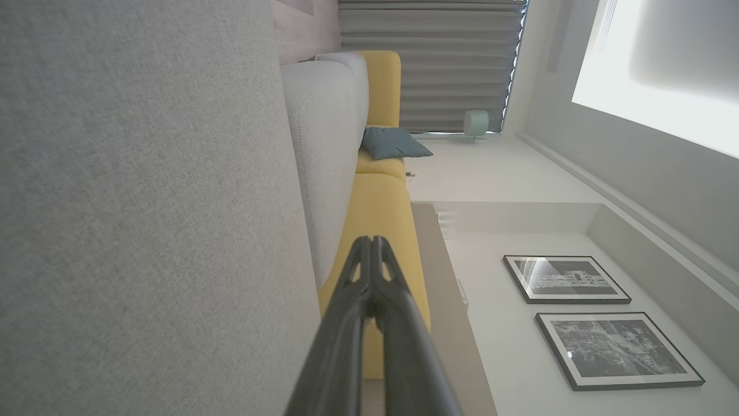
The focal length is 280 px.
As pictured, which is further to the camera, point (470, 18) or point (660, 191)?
point (470, 18)

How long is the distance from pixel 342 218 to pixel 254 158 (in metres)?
0.751

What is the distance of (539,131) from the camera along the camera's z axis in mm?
3352

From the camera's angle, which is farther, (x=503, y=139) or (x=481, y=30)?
(x=503, y=139)

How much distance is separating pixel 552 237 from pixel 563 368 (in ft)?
3.958

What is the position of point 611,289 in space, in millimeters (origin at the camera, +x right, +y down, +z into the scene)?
(1484, 420, 1678)

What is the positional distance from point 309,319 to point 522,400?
3.912 ft

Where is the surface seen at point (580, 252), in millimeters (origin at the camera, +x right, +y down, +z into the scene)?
(1541, 231, 2024)

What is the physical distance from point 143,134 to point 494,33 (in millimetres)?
4013

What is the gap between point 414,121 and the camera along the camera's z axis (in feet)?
12.262

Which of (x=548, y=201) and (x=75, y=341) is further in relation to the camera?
(x=548, y=201)

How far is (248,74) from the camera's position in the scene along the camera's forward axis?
0.267m

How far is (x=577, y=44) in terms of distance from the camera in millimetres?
2683

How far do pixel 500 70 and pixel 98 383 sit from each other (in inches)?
163.84

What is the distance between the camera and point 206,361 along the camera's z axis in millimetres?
203

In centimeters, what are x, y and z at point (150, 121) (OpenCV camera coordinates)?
(-12.2, -5.5, 15.3)

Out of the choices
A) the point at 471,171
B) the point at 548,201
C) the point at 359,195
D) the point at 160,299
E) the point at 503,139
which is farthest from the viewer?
the point at 503,139

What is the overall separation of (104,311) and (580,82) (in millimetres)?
3531

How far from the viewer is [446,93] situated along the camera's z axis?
11.612 feet

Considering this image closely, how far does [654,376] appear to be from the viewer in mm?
1200

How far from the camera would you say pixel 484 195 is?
2.186 metres

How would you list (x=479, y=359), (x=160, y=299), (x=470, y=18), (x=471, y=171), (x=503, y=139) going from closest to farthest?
(x=160, y=299)
(x=479, y=359)
(x=471, y=171)
(x=470, y=18)
(x=503, y=139)

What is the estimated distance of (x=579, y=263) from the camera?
74.60 inches
